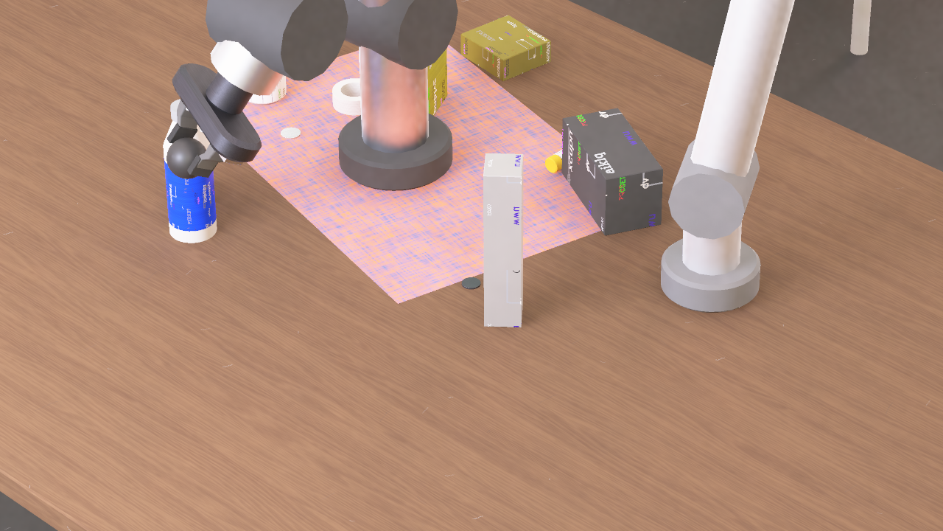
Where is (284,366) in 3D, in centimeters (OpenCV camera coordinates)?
(-19.1, 10.2, 310.4)

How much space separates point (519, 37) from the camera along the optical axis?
3.594 metres

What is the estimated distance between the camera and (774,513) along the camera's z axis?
2901 millimetres

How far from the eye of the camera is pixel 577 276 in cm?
323.5

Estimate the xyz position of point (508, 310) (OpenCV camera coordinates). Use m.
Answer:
(0.038, 0.046, 3.145)

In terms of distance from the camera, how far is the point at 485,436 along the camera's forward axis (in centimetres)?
300.5

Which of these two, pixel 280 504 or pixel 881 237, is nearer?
pixel 280 504

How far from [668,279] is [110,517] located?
65.4cm

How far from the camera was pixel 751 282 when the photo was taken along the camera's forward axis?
317.3 cm

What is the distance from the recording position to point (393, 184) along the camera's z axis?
336.6 centimetres

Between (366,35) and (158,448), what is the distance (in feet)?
1.818

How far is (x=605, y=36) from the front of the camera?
365.5 cm

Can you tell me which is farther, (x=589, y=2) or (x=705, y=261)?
(x=589, y=2)

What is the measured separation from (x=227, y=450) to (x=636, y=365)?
0.429 metres

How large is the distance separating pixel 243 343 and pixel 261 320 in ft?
0.144

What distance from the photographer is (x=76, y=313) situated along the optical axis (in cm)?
318.4

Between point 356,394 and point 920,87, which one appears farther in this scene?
point 920,87

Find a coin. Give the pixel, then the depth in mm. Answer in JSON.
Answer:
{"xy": [290, 133], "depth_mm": 3473}
